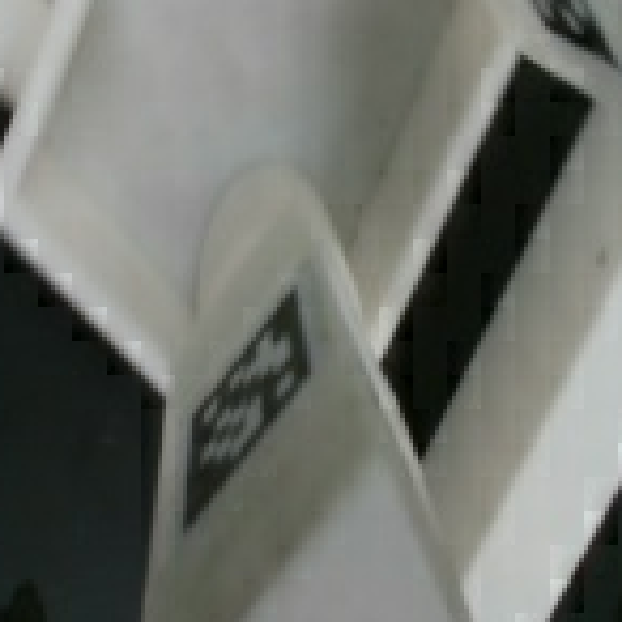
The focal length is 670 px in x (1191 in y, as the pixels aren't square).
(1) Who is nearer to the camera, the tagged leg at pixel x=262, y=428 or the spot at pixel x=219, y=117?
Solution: The tagged leg at pixel x=262, y=428
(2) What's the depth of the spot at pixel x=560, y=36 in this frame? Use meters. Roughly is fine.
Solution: 0.10 m
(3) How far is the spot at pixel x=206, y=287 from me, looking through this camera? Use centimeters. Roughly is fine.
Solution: 15 cm
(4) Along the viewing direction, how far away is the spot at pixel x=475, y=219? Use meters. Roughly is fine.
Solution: 0.16 m
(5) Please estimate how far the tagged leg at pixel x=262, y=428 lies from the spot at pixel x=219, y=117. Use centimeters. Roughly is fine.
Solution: 7 cm
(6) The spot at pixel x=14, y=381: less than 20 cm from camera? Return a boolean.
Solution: True
